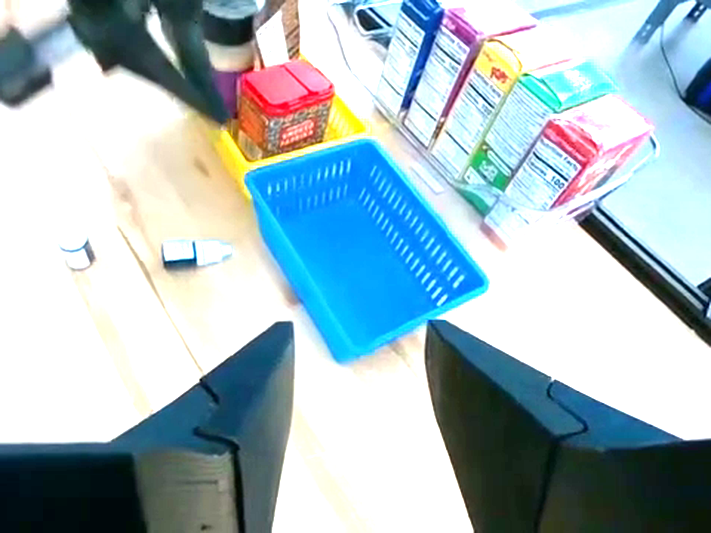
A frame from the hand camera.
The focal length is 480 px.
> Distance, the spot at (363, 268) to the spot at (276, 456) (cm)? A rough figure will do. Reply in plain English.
Looks like 29 centimeters.
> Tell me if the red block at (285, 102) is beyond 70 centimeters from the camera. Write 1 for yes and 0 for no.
0
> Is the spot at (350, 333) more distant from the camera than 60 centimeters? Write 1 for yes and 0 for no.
0
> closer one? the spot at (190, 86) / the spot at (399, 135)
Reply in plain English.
The spot at (190, 86) is nearer.
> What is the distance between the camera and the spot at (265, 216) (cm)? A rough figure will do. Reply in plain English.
32 centimeters.
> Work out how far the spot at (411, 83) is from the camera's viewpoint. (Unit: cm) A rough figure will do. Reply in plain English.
Its depth is about 44 centimeters.
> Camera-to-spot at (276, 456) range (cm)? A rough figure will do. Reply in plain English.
About 8 centimeters from the camera.
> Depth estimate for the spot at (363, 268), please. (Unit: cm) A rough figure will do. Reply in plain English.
Depth: 38 centimeters.
